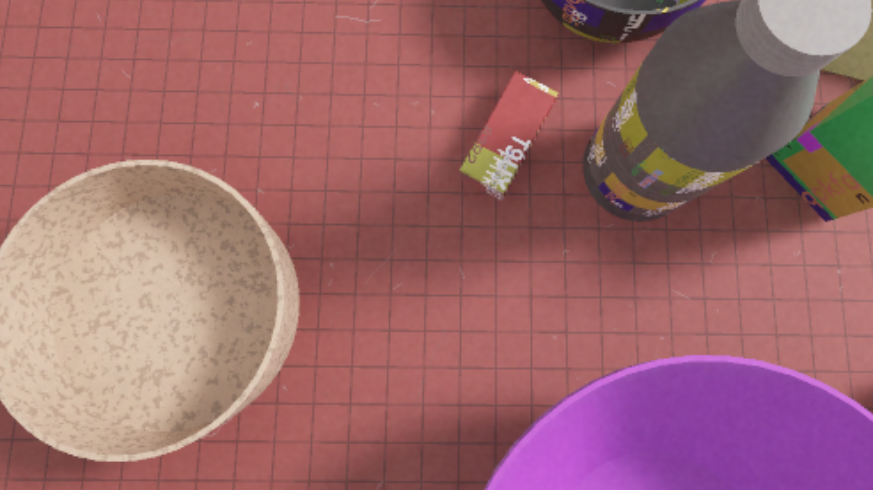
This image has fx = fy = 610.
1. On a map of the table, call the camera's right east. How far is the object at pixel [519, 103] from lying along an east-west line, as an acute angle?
~61 deg
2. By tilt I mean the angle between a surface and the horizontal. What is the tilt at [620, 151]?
~90 deg
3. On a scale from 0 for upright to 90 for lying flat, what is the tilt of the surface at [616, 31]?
~8 deg
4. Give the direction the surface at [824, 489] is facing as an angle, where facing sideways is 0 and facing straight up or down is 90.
~38 deg
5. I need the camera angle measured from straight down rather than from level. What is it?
~9 deg
